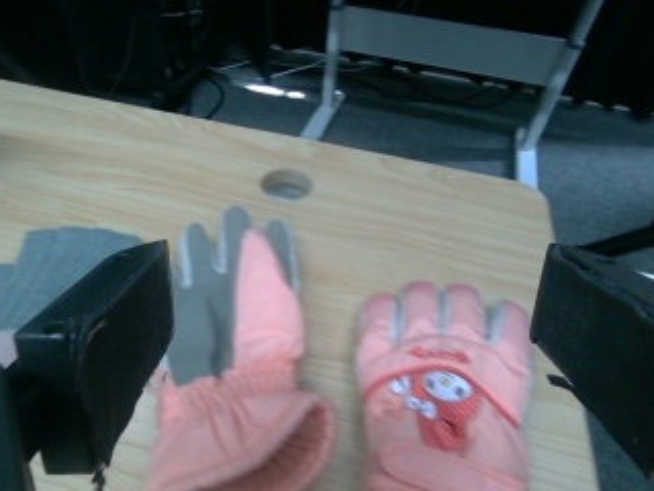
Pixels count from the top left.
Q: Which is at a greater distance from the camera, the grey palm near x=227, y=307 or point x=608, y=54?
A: point x=608, y=54
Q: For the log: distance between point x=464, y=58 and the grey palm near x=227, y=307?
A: about 1470 mm
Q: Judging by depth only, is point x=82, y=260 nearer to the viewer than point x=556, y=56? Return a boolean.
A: true
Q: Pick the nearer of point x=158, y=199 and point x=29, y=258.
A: point x=29, y=258
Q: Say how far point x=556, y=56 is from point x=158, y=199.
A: about 1443 mm
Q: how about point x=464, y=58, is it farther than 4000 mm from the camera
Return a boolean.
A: false
